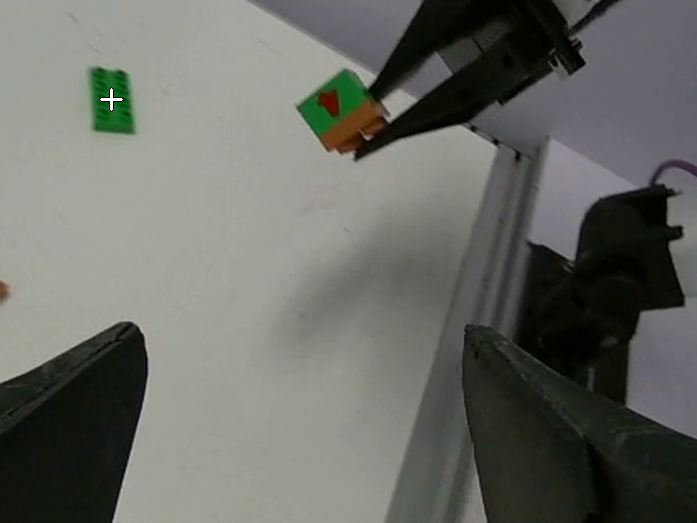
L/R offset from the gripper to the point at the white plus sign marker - 16.7 cm to the left
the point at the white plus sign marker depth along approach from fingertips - 35.1 cm
